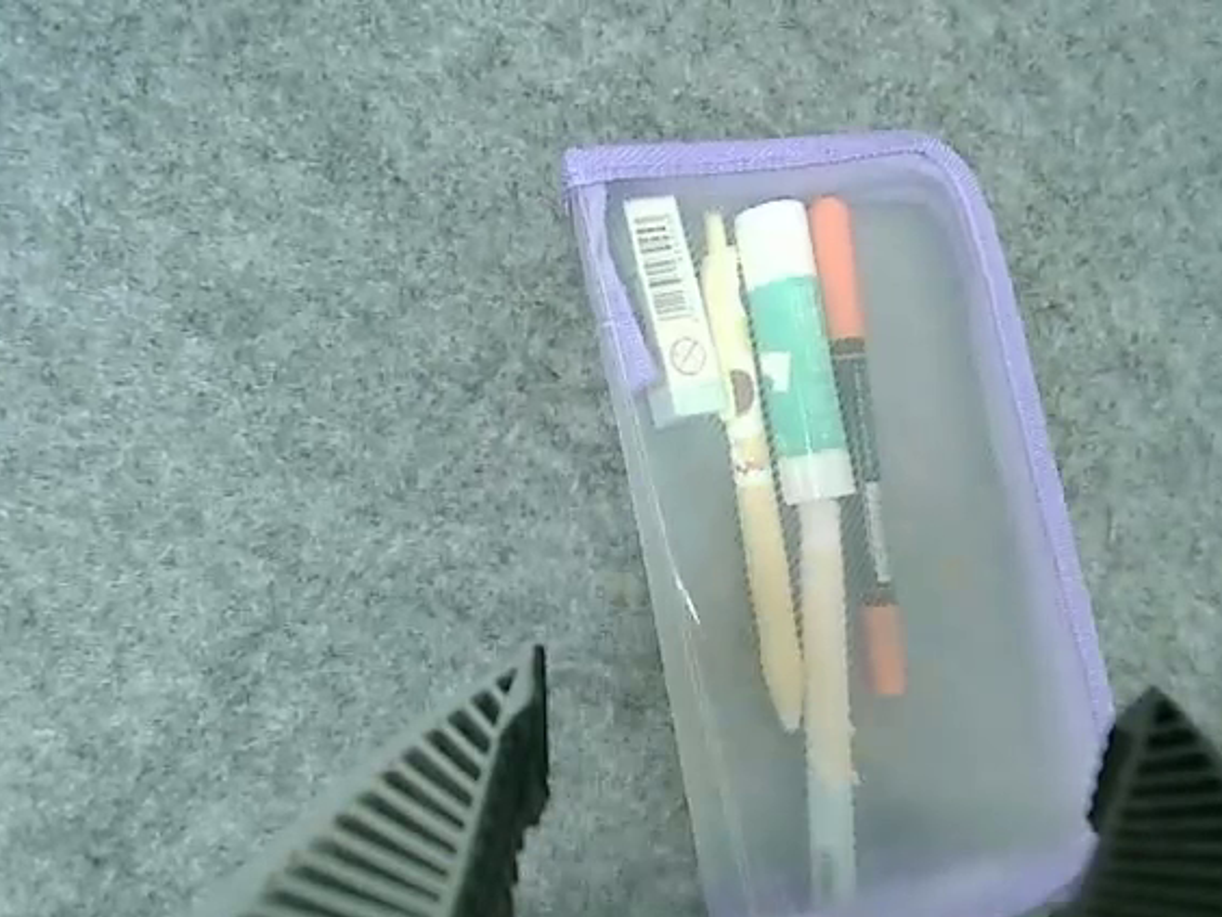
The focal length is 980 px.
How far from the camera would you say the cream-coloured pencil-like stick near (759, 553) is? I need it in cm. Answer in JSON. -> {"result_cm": 27.2}
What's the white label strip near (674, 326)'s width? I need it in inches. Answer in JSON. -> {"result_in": 0.6}
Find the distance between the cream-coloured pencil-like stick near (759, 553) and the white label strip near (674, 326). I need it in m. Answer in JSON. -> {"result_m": 0.067}
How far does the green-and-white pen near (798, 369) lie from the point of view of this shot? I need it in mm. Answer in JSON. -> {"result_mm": 274}
